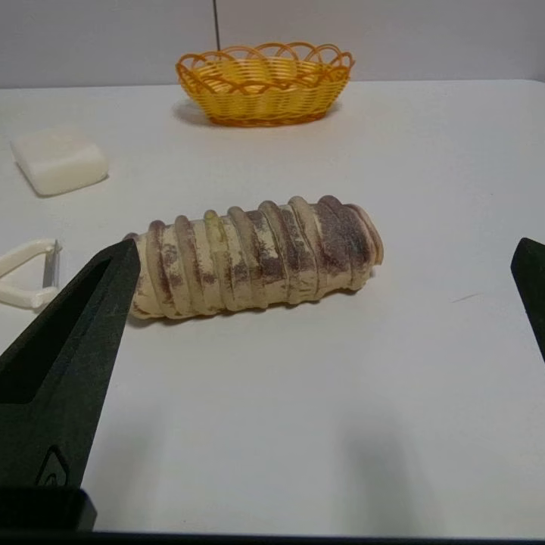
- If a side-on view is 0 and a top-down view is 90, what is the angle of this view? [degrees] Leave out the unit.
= 38
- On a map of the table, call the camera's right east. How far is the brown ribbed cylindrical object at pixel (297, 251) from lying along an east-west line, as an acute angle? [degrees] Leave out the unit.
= 9
